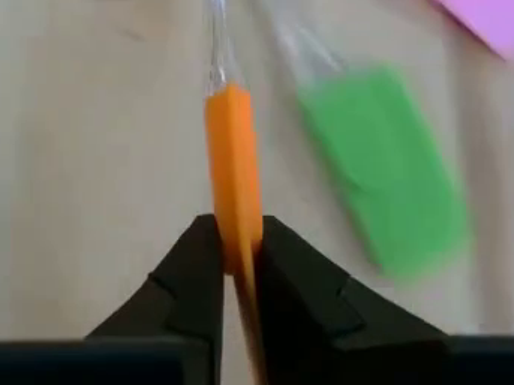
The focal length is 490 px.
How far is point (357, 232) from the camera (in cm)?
14.5
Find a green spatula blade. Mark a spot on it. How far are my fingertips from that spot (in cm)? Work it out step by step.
Where the fingertips would meet: at (247, 243), depth ≈ 10.9 cm
Green spatula blade: at (400, 192), depth ≈ 14.3 cm
Forward = object depth - fingertip depth = 14.3 - 10.9 = 3.4 cm
Right of the fingertips ≈ 4.8 cm
Down from the fingertips ≈ -0.9 cm
Distance = √(forward² + right² + down²) = √(3.4² + 4.8² + (-0.9)²) = 6.0 cm
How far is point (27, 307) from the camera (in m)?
0.140
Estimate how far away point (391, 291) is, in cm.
14.1
